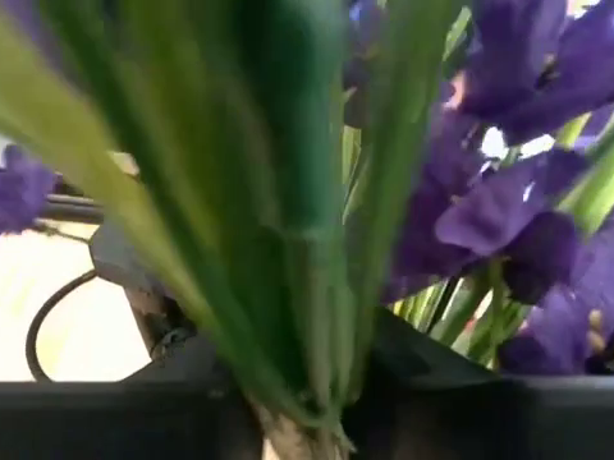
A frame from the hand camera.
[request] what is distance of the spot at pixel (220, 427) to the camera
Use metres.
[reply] Approx. 0.042 m.
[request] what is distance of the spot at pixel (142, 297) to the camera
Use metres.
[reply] Approx. 0.250 m.
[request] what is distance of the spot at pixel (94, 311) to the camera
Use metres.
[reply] Approx. 0.383 m.
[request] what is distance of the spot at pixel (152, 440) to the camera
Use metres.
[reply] Approx. 0.035 m.
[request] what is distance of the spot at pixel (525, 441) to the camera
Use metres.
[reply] Approx. 0.039 m.
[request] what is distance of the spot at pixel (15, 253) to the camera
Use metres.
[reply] Approx. 0.421 m.
